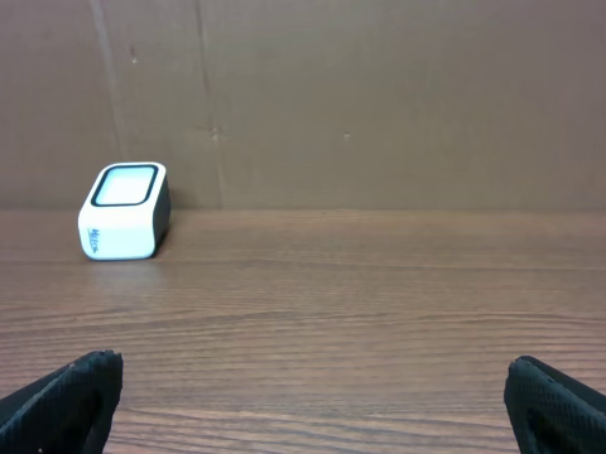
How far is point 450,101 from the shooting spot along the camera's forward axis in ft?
1.807

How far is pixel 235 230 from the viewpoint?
0.578 m

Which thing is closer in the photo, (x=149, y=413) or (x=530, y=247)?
(x=149, y=413)

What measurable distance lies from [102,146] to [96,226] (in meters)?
0.193

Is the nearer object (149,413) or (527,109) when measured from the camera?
(149,413)

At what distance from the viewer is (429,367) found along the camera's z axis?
0.336m

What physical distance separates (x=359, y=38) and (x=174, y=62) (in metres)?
0.251

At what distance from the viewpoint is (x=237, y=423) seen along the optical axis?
0.968 ft

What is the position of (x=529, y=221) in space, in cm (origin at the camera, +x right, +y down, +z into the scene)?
(32.5, -0.8, 57.8)

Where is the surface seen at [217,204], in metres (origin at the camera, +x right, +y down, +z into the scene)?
(-0.134, -0.035, 0.650)

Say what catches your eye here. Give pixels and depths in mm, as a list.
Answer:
- scanner (124,211): 493 mm
- brown cardboard wall (417,102): 555 mm

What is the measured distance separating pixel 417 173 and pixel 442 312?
0.848 feet

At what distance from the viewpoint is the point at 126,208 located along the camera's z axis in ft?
1.626

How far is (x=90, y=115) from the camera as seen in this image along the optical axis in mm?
604

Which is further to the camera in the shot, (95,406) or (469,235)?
(469,235)

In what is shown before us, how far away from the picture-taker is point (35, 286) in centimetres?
46.2

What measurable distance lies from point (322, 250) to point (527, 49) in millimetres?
368

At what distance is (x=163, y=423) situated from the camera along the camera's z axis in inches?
11.67
